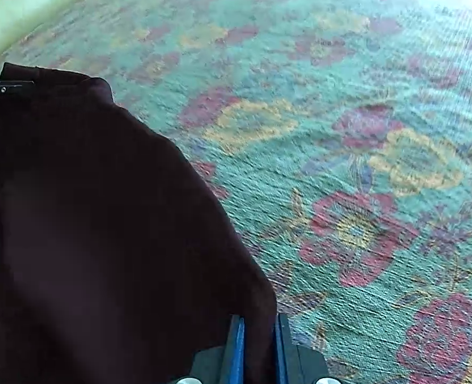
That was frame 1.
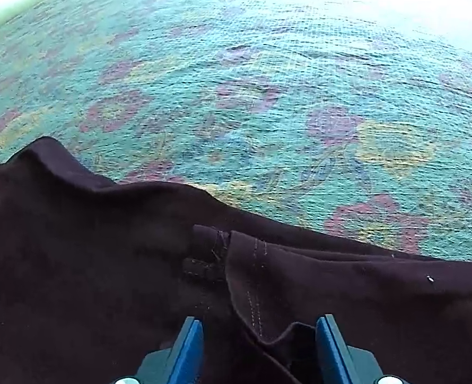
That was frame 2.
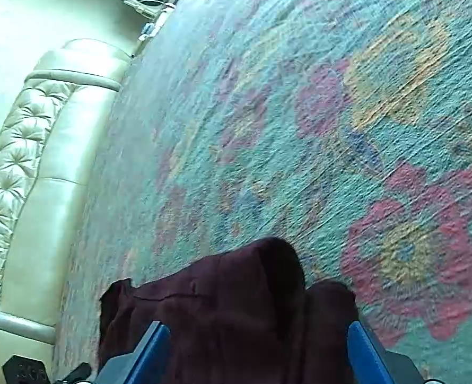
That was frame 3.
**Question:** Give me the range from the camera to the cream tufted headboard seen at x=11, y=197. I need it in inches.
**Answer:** 47.1

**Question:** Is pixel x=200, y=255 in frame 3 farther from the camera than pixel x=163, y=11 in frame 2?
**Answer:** no

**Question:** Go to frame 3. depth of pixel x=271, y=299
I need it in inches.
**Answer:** 6.5

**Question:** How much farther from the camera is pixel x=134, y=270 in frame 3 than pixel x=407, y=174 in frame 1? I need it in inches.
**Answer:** 9.3

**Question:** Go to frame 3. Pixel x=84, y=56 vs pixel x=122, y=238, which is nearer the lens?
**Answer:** pixel x=122, y=238

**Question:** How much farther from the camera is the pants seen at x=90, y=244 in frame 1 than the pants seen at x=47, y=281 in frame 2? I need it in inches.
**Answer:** 1.5

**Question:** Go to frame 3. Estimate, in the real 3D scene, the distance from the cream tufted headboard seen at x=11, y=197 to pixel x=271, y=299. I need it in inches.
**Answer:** 56.5

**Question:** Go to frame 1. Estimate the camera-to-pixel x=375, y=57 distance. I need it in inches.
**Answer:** 13.1

